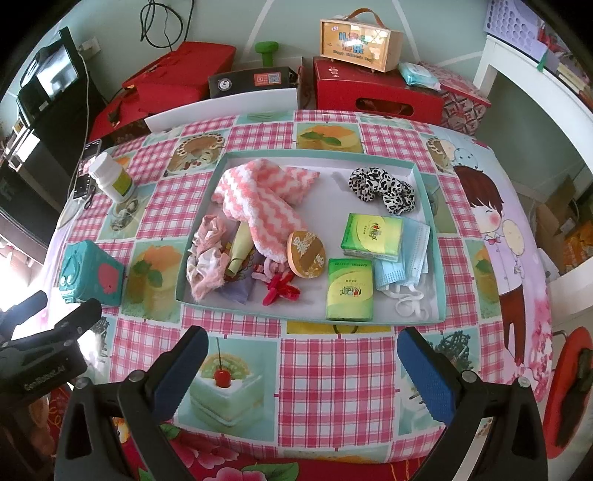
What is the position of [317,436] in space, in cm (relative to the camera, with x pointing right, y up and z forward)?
(1.7, -18.1, 18.2)

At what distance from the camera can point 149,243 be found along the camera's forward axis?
0.286m

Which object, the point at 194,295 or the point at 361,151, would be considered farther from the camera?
the point at 361,151

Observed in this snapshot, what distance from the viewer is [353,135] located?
1.157 ft

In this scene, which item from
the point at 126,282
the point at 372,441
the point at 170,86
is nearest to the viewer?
the point at 372,441

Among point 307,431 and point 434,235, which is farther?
point 434,235

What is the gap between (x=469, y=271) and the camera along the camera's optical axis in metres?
0.243

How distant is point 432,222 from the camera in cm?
24.5

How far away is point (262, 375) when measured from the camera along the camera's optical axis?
0.696 feet

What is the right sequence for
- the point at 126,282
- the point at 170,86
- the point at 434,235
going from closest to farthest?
the point at 434,235, the point at 126,282, the point at 170,86

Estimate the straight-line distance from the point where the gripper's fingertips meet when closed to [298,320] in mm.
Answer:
92

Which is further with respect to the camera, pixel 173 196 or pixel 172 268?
pixel 173 196

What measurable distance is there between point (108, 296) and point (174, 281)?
10.8 centimetres

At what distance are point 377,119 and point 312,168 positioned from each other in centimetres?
20.8

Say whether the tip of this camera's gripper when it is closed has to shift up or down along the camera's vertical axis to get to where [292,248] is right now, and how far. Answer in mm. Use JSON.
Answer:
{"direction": "up", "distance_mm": 49}

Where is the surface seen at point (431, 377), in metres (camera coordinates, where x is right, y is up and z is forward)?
(0.050, -0.045, 0.068)

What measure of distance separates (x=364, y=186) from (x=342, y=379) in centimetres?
23.2

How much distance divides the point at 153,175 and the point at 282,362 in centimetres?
39.9

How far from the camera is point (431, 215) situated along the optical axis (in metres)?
0.248

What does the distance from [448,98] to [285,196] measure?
23.14 inches

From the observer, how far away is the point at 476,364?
0.195m

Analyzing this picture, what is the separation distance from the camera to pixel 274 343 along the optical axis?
22.7cm

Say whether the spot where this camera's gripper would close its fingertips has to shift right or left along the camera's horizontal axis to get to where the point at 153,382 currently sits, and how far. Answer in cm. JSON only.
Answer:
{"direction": "left", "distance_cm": 5.4}

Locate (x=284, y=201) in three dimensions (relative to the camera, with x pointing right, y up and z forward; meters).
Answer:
(-0.018, 0.064, 0.241)

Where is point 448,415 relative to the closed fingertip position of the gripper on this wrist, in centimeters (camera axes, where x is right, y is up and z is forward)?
(5.0, -1.7, -7.7)

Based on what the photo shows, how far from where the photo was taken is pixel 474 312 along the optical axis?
0.723ft

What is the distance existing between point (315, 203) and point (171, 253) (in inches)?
8.22
